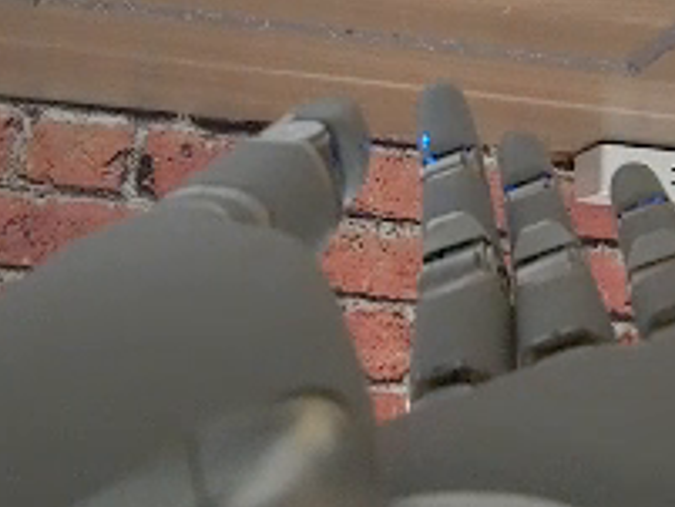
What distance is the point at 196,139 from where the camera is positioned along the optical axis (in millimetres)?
708

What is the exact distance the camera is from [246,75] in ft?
1.817

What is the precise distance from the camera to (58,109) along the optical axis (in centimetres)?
70.4

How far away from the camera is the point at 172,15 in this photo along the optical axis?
44.5cm

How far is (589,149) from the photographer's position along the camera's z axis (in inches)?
26.34

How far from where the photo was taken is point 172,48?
1.660ft

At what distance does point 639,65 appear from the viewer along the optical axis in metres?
0.433

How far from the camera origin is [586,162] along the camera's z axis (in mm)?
678

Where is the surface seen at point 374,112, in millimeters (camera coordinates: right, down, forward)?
(34, -111, 628)

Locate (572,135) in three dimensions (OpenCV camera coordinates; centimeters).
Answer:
(21.2, -9.7, 63.9)

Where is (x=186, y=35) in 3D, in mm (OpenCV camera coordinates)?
(-92, -128, 481)

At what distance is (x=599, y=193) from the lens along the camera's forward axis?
2.137ft
